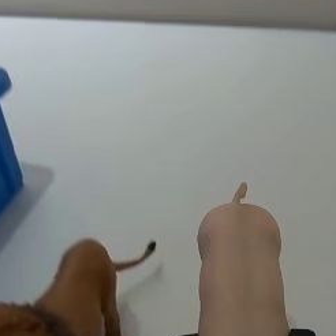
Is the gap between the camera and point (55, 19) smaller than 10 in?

No.

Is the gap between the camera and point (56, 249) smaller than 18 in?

Yes.

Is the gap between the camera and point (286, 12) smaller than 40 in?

Yes.

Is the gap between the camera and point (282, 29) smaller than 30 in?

Yes.

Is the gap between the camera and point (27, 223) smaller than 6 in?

No.

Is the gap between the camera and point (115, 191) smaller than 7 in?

No.

